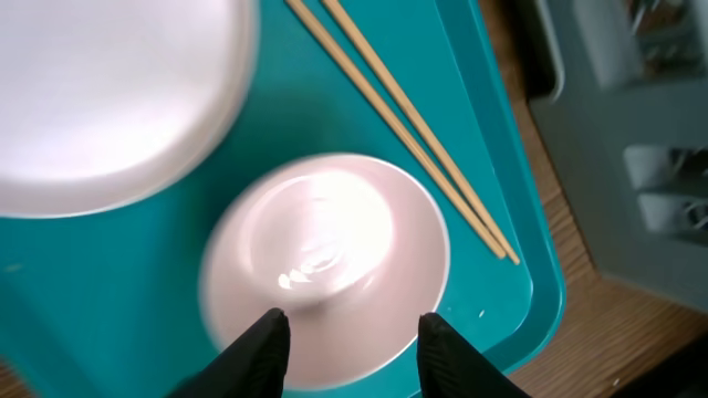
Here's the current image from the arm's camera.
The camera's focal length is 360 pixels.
Prompt: Hit the teal tray @ 104,335 sideways toward the nearest side edge of the frame. Which way is that, left or right?
Response: left

Prompt: To keep the part of the teal tray @ 104,335 in the shot while discarding one half, right or left, which half goes?
Response: right

